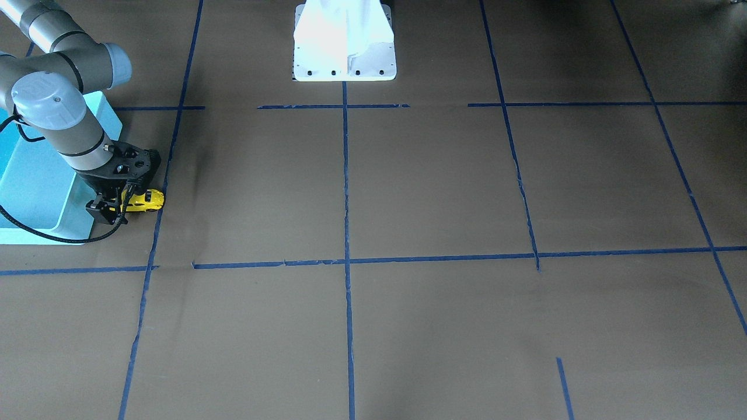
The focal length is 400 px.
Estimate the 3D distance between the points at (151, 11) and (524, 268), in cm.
116.3
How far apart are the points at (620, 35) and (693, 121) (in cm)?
31.1
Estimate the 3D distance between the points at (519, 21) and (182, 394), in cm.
122.1
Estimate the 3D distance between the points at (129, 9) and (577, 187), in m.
1.25
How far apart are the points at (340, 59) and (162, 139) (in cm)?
46.9
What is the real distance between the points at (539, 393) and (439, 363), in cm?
18.9
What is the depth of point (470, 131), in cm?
97.9
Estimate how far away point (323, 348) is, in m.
0.76
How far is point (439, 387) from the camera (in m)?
0.75
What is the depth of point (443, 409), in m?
0.73
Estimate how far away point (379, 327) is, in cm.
78.0
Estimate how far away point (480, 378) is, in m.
0.75
